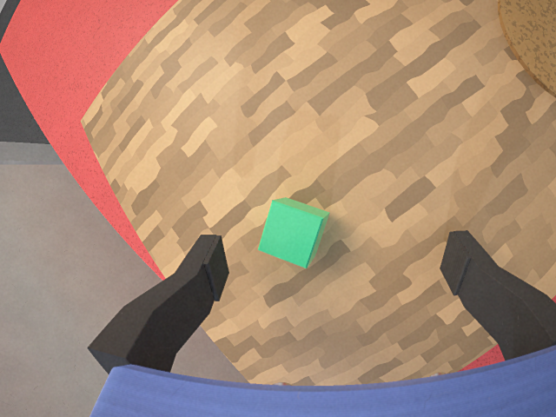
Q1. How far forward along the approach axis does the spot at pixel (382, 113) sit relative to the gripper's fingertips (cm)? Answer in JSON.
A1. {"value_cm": 4.0}

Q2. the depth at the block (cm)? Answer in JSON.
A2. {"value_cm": 12.6}

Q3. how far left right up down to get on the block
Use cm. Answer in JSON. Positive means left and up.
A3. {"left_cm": 2.0, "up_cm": 1.0}

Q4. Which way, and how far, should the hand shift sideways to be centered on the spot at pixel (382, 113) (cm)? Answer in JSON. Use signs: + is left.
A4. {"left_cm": -2.3}

